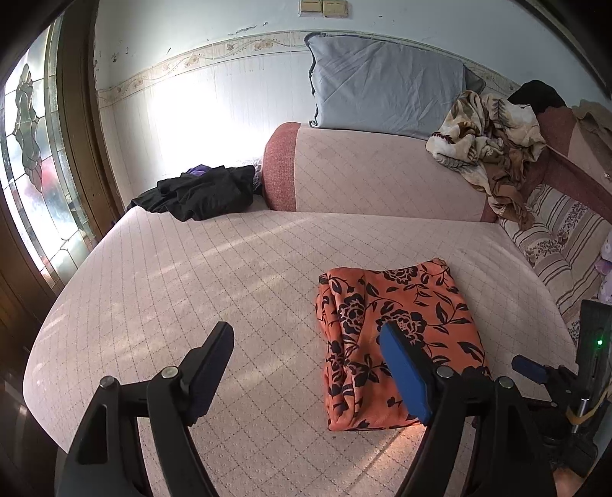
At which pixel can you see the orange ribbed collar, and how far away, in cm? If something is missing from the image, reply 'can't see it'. can't see it
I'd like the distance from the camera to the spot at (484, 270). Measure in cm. 48.0
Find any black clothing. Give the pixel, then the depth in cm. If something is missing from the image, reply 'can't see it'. (203, 191), 63.4 centimeters
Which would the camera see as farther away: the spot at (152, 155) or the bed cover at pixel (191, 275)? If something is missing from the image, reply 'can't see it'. spot at (152, 155)
